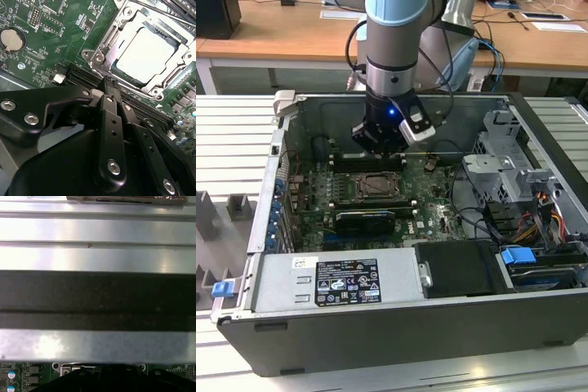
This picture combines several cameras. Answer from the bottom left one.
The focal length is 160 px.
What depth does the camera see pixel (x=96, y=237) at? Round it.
22 cm.
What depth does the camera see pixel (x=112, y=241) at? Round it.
22 cm.
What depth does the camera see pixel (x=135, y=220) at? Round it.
22 cm.
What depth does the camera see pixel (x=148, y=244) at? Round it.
22 cm.
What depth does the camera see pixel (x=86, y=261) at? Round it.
22 cm.
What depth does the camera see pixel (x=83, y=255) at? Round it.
22 cm.
